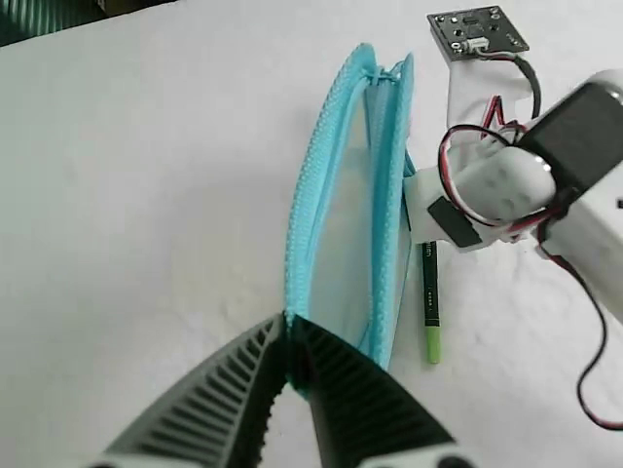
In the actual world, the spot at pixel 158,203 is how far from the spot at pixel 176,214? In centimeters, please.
2.0

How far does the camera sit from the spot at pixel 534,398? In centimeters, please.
30.1

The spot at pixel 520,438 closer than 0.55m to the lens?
yep

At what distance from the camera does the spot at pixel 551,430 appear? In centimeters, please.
29.6

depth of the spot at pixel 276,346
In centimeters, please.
11.4

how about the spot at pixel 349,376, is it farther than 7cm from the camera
yep

